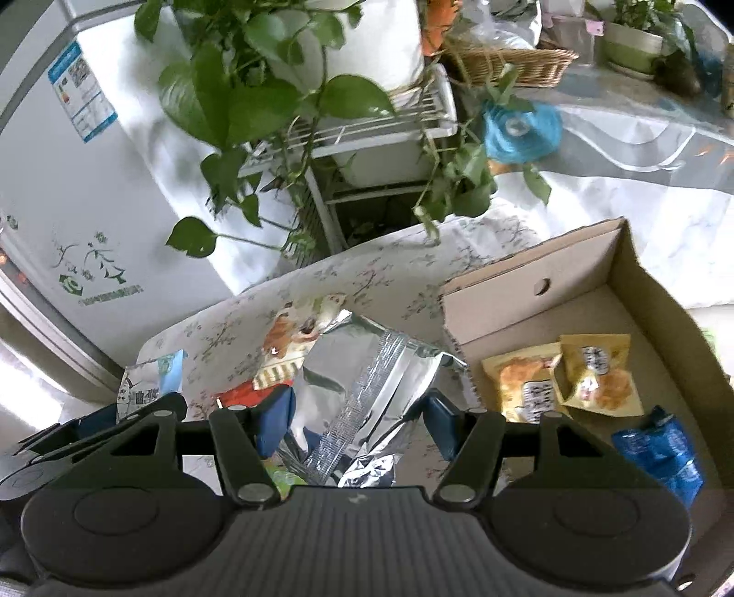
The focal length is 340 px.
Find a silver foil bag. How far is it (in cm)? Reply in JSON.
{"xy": [363, 378], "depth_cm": 13.1}
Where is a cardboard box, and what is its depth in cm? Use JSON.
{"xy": [579, 283], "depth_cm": 26.2}
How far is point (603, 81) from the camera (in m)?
0.339
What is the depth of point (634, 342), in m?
0.231
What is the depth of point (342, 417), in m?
0.126
